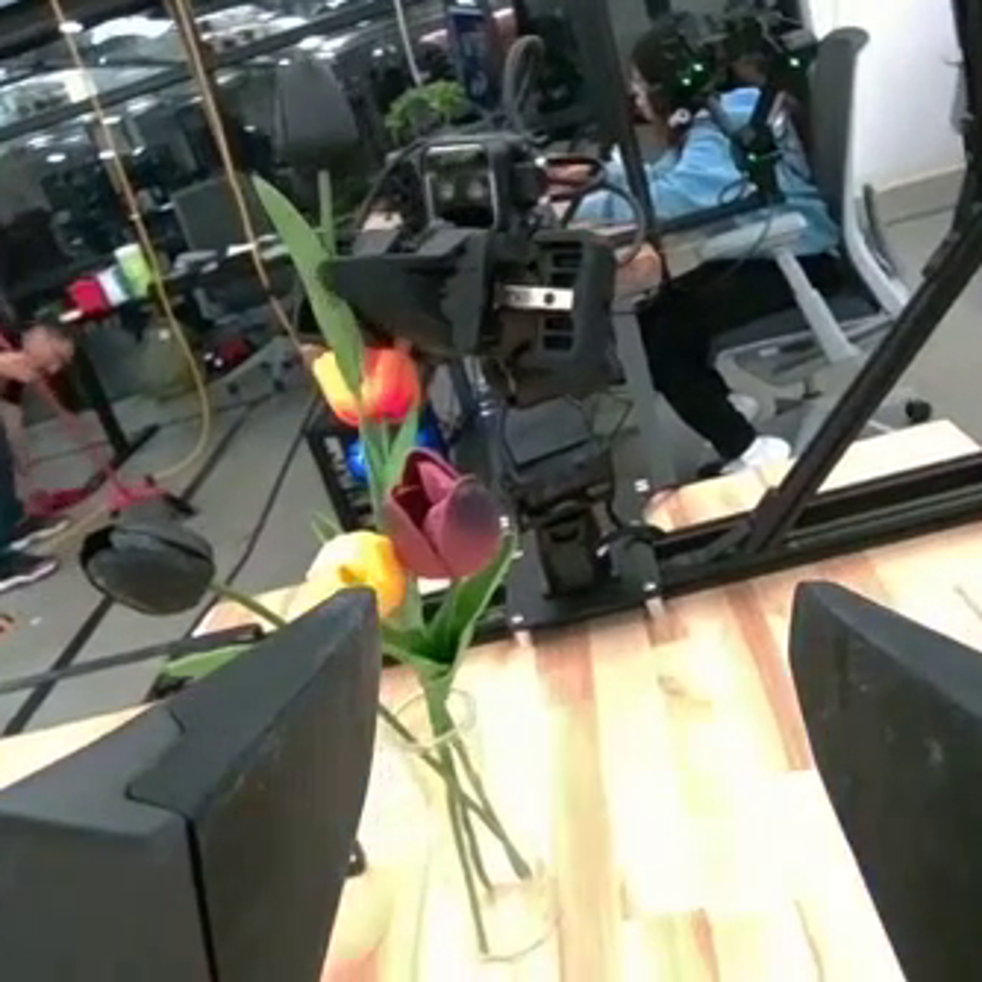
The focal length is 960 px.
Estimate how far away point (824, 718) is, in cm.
9.7
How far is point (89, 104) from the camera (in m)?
4.542
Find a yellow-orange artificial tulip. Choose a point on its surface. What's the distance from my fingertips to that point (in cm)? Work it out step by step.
Where the fingertips would meet: at (594, 628), depth ≈ 11.0 cm
Yellow-orange artificial tulip: at (354, 554), depth ≈ 31.4 cm
Ahead = object depth - fingertip depth = 31.4 - 11.0 = 20.4 cm
Right of the fingertips ≈ -6.0 cm
Down from the fingertips ≈ 1.1 cm
Distance = √(ahead² + right² + down²) = √(20.4² + (-6.0)² + 1.1²) = 21.3 cm
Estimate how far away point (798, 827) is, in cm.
51.8
